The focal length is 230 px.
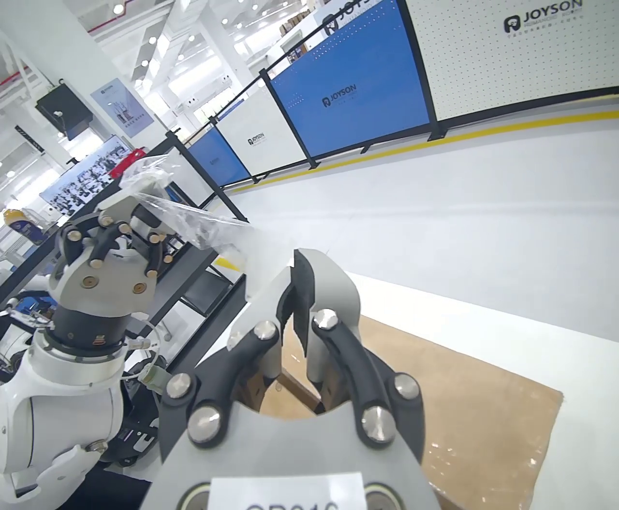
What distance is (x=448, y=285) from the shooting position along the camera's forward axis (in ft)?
3.283

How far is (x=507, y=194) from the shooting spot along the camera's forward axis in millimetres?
1172

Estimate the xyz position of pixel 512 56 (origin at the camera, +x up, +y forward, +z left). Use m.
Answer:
(1.271, 1.329, -1.359)

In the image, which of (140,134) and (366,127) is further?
(140,134)

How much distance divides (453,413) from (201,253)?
0.852 m

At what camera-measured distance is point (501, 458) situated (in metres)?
0.148

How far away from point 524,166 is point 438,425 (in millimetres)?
1680

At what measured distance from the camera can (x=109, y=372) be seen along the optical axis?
20.1 centimetres

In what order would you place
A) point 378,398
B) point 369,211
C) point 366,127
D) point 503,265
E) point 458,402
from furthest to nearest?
point 366,127
point 369,211
point 503,265
point 458,402
point 378,398

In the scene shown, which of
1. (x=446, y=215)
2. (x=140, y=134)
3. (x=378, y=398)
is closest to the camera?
(x=378, y=398)

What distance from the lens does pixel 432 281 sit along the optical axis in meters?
1.047

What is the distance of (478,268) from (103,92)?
4.580 m

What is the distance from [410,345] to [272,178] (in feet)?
11.085

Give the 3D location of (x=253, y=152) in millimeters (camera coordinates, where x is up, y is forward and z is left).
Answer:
(1374, 3220, 682)

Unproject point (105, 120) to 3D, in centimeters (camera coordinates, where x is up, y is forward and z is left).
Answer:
(180.9, 302.2, 268.8)

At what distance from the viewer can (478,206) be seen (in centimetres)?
121.5

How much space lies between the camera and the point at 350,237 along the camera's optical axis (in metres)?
1.560

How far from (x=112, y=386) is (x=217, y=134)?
146.13 inches

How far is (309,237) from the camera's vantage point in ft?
5.892

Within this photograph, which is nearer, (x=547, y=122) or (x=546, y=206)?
(x=546, y=206)

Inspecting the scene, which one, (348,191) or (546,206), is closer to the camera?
(546,206)

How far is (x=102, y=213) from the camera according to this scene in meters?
0.174

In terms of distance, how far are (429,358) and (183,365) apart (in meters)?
1.073
